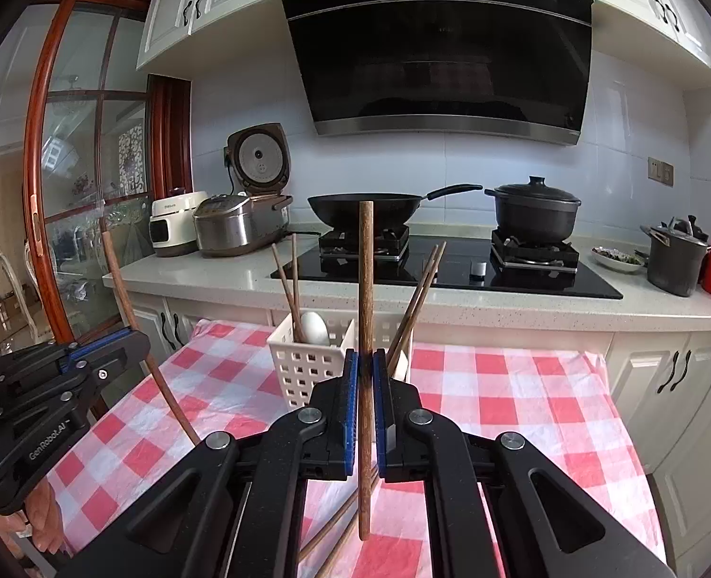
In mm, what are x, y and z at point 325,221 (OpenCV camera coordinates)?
(-81, -180, 766)

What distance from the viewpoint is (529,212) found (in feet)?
1.90

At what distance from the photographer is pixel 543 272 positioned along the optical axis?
594 mm

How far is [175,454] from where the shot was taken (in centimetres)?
29.6

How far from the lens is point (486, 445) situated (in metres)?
0.07

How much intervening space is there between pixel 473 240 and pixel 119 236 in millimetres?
1646

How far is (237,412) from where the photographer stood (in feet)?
1.26

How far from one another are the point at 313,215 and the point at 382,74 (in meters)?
0.61

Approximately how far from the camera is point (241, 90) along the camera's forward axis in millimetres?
1004

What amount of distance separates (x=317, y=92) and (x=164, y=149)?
0.89 meters

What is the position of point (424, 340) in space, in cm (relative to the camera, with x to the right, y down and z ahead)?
(12.9, 9.7, 53.7)

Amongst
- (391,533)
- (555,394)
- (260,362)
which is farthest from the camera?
(260,362)

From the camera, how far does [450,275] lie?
0.59 meters

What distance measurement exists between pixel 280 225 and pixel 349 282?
49.4 cm

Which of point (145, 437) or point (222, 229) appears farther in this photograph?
point (222, 229)

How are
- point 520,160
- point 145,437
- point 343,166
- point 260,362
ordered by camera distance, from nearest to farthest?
point 145,437, point 260,362, point 520,160, point 343,166

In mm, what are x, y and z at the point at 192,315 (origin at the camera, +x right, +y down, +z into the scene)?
(-446, 73, 709)

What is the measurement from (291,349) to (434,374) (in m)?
0.26

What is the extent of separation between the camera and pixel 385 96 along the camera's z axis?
2.518 ft

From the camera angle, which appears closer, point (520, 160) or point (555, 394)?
point (555, 394)

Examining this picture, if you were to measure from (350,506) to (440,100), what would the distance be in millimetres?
977

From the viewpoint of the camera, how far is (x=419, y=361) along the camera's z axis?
0.49 m

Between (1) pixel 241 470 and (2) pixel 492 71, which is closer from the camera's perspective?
(1) pixel 241 470
